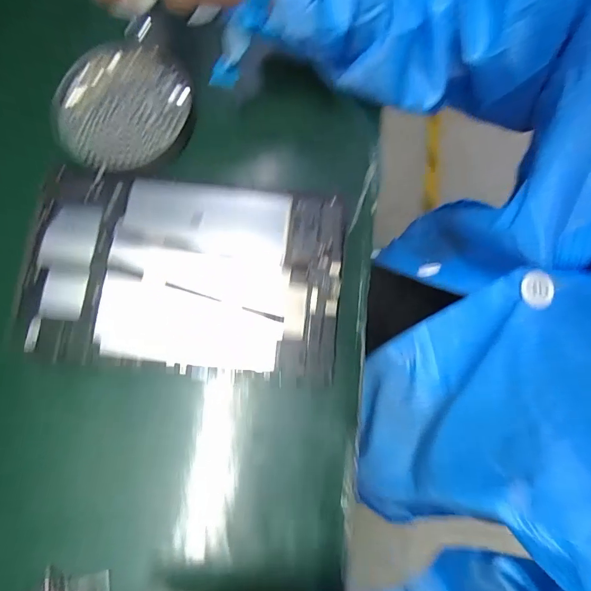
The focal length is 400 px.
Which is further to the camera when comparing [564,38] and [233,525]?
[233,525]

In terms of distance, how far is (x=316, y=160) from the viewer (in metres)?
0.443

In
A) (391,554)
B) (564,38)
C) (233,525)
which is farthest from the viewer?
(391,554)

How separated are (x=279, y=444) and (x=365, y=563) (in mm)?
285

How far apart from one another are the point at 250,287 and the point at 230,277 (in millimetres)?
19

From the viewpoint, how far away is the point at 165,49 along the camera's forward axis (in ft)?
1.082

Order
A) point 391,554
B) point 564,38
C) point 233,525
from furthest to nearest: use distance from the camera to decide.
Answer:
1. point 391,554
2. point 233,525
3. point 564,38

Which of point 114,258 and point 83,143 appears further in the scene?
point 83,143

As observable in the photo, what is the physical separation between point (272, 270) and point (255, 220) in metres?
0.043

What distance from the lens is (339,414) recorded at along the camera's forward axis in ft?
1.043

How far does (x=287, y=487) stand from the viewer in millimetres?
320

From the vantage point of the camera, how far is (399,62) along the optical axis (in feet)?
1.039

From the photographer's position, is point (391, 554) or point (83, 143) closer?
point (83, 143)

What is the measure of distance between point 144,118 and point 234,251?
153 mm

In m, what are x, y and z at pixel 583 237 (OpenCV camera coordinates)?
(0.141, -0.029, 0.200)

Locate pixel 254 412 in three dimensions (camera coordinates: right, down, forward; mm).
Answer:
(-33, 93, 315)

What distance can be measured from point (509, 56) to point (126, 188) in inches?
12.13

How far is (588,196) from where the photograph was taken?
7.67 inches

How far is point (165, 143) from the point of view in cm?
34.2

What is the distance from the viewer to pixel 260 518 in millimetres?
319

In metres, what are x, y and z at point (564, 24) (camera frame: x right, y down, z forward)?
(0.176, -0.177, 0.266)

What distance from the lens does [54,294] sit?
300 mm

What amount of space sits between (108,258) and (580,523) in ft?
1.072
